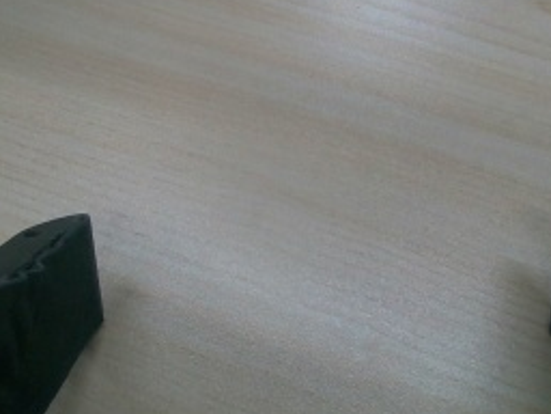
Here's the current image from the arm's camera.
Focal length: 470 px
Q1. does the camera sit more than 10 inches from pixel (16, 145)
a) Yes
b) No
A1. b) No

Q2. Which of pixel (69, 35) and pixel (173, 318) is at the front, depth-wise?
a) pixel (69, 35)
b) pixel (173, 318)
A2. b) pixel (173, 318)

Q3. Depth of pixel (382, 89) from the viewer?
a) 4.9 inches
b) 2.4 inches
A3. a) 4.9 inches

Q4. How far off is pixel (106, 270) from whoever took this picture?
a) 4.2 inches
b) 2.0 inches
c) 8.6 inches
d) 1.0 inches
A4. a) 4.2 inches

